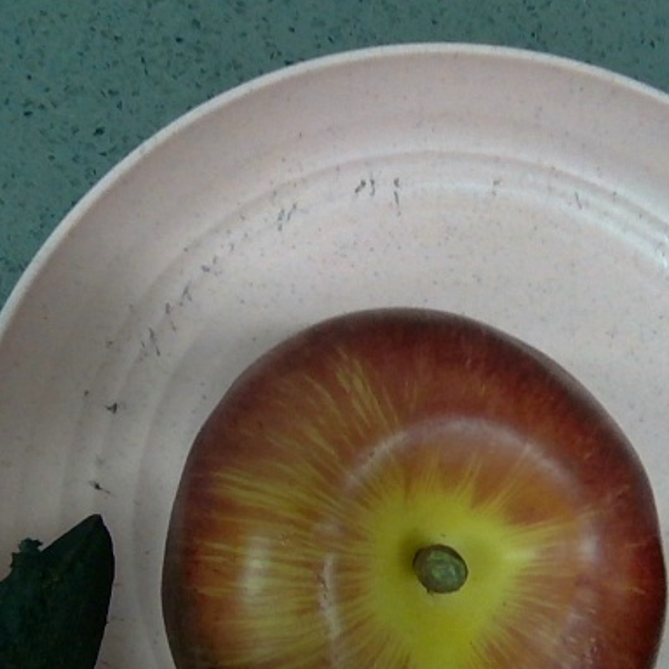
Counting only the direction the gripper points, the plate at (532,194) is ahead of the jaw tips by 106mm.
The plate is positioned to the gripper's right.
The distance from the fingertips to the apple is 13mm.
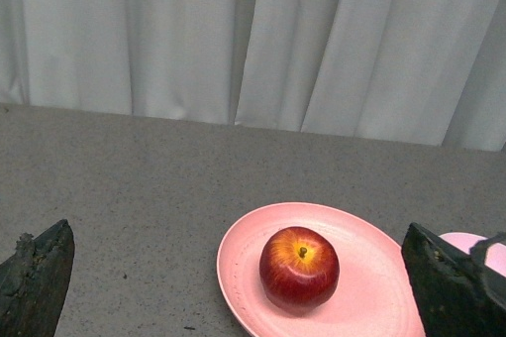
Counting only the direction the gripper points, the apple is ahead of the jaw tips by 200mm.
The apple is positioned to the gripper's right.
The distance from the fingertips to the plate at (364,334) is 364mm.
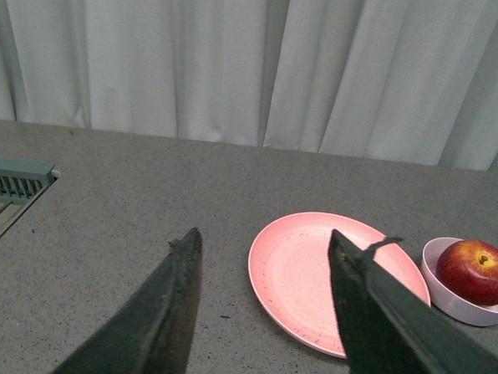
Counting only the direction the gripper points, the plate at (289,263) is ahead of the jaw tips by 265mm.
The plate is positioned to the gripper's right.
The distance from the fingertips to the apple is 418mm.
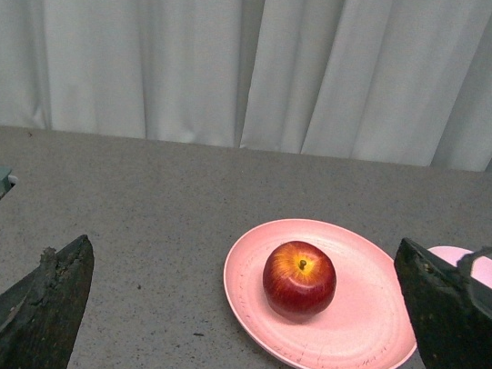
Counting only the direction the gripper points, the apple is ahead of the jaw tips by 196mm.
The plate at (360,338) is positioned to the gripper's right.
